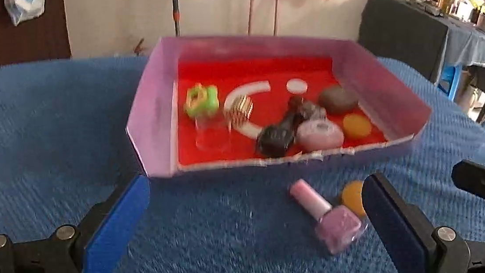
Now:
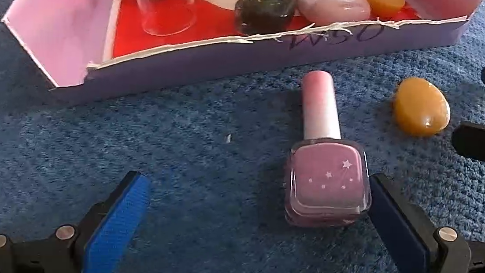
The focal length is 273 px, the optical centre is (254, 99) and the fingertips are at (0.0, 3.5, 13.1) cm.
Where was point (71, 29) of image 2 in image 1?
[150, 136]
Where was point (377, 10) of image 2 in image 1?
[350, 138]
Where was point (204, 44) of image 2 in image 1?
[241, 165]
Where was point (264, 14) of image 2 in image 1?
[274, 145]
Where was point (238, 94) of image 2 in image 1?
[256, 188]
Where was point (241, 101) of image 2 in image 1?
[258, 192]
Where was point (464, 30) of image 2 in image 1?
[421, 141]
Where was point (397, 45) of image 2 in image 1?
[361, 160]
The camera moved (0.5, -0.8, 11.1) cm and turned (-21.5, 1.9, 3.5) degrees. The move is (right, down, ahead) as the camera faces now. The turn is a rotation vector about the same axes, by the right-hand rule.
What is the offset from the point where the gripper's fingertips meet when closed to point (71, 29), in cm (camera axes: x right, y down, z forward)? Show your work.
Match in image 1: (150, 136)
Lens distortion: too large to triangulate
Depth ≈ 14.4 cm
Right of the camera ≈ -11.9 cm
Down from the camera ≈ -4.5 cm
Offset = (right, down, depth) - fingertips = (-11.9, -4.5, 14.4) - (0.0, 3.5, 13.1) = (-11.9, -8.0, 1.3) cm
Between the fingers? no
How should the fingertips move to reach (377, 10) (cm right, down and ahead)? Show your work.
Match in image 1: (350, 138)
Lens distortion: too large to triangulate
Depth ≈ 19.7 cm
Right of the camera ≈ 10.0 cm
Down from the camera ≈ -7.2 cm
Offset = (right, down, depth) - fingertips = (10.0, -7.2, 19.7) - (0.0, 3.5, 13.1) = (10.0, -10.7, 6.6) cm
Between the fingers? no
